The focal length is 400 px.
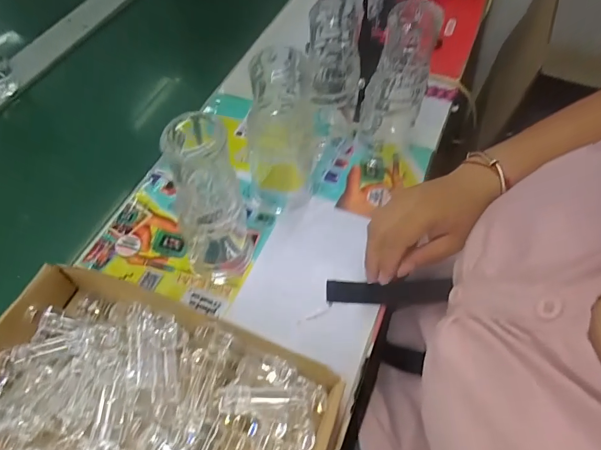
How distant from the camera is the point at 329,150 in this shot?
542 millimetres

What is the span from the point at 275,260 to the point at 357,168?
0.160 meters

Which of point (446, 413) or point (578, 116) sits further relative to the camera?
point (578, 116)

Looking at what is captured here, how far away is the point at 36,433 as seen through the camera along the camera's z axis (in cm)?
30.6

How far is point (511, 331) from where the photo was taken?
261 millimetres

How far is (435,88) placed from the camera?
0.622 m

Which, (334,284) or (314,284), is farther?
(314,284)

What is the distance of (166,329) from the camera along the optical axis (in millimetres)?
353

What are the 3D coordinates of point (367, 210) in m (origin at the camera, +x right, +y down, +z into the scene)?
(0.081, -0.017, 0.495)

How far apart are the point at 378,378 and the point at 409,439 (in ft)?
0.259

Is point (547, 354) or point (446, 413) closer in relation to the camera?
point (547, 354)

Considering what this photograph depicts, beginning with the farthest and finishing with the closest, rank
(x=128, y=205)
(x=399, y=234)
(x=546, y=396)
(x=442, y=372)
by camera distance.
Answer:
(x=128, y=205), (x=399, y=234), (x=442, y=372), (x=546, y=396)

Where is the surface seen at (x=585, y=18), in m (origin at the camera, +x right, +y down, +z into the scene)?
(0.459, -0.333, 0.705)

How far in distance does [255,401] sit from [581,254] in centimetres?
25.1

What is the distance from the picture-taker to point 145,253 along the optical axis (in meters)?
0.444

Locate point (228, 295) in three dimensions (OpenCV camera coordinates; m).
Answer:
(-0.077, 0.075, 0.415)

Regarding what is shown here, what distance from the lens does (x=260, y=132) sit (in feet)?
1.407

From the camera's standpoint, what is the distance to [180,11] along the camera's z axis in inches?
38.59

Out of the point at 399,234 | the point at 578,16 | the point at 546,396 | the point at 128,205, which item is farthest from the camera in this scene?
the point at 578,16

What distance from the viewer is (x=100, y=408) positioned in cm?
31.8

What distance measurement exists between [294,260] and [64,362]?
27.2 centimetres

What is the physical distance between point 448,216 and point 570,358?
0.507 ft

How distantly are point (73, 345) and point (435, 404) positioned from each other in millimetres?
306
